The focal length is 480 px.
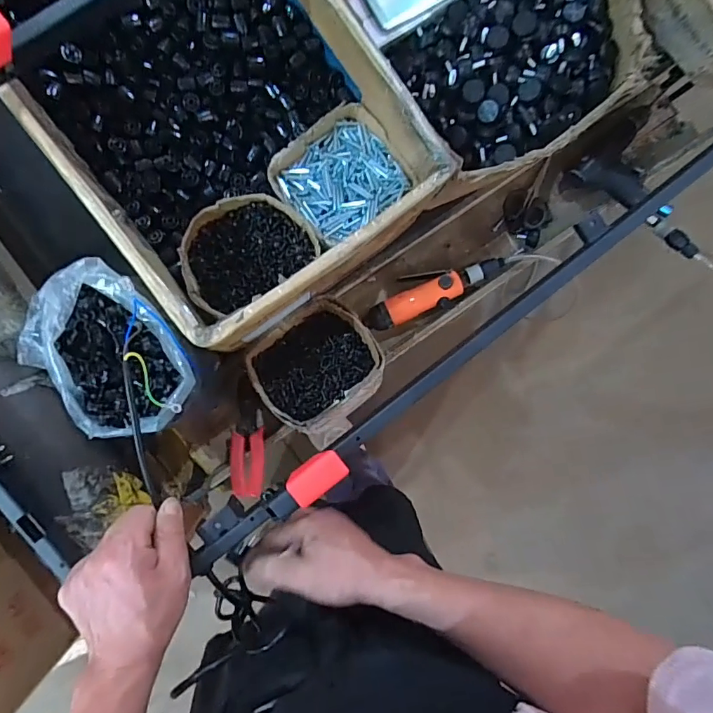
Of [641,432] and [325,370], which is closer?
[325,370]

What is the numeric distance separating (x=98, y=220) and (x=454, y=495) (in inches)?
46.88

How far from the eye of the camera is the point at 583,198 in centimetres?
78.5

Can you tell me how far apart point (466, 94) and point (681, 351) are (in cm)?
95.7

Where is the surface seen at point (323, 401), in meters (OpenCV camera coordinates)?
(-0.045, 0.060, 0.646)

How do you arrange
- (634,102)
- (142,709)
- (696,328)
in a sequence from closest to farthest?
(142,709) → (634,102) → (696,328)

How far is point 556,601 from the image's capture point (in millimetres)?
402

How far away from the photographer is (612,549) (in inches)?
66.17

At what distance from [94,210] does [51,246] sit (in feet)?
0.938

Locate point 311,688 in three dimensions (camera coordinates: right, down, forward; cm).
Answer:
(-3.6, 26.6, 38.4)

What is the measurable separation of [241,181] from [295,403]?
0.995 ft

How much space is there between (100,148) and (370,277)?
0.392 meters

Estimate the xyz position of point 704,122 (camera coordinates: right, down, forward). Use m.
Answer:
(0.591, -0.397, 0.812)

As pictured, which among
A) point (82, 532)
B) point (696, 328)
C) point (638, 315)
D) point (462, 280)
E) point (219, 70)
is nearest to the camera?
point (82, 532)

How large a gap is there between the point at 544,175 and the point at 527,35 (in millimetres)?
219

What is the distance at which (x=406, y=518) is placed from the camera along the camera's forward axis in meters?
0.973

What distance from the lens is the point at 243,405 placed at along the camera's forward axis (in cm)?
69.2

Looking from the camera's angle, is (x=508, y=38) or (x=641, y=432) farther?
(x=641, y=432)

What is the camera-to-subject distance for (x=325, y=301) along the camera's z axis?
0.655 metres

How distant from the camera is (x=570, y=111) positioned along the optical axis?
0.634 meters

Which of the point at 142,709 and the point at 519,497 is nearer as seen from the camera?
the point at 142,709

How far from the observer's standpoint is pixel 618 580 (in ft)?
5.469

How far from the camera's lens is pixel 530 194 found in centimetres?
75.9
